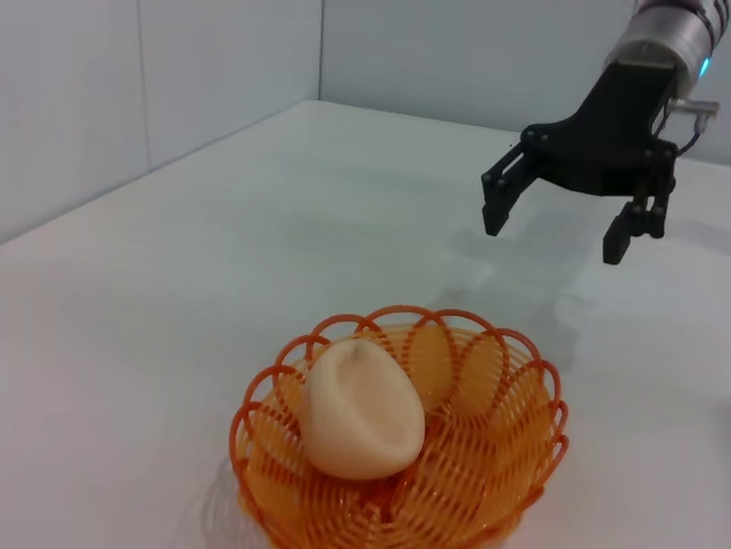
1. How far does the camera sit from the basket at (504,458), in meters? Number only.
0.337
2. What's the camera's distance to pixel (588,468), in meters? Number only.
0.353
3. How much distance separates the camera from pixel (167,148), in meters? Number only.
0.684
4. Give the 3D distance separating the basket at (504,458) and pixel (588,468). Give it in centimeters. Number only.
4.9
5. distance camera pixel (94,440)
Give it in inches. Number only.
13.5
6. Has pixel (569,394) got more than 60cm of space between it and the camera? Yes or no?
No.
